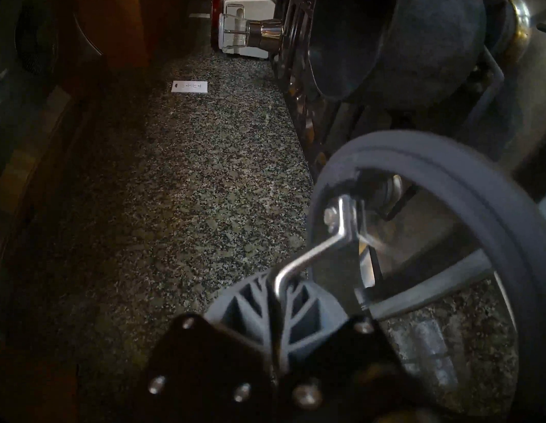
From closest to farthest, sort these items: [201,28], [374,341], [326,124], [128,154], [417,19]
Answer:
[374,341] → [417,19] → [326,124] → [128,154] → [201,28]

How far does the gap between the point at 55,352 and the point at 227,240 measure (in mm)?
340

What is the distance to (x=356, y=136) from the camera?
363 millimetres

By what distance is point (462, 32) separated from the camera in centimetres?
13.7

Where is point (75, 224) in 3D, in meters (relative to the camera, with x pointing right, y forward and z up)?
(-0.380, 0.439, -0.027)

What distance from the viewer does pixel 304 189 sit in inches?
23.08

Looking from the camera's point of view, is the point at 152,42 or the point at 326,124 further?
the point at 152,42

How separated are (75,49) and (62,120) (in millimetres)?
319

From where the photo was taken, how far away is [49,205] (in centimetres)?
44.8

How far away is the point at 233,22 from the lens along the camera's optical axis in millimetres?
647

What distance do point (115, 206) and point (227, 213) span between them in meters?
0.226

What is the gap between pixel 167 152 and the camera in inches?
22.94

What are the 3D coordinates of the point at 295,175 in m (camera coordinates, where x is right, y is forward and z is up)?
(0.055, 0.605, 0.086)

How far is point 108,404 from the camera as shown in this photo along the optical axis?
0.962ft

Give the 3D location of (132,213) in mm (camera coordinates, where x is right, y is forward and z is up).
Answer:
(-277, 475, -5)

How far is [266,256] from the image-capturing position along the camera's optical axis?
47.1cm

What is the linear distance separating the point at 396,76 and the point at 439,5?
2.15 inches

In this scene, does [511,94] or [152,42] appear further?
[152,42]

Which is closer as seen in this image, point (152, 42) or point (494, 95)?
point (494, 95)

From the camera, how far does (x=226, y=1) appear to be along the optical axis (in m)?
0.759

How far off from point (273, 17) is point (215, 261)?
813mm

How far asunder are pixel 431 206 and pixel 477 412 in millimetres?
220

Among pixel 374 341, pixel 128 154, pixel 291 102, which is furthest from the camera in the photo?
pixel 291 102
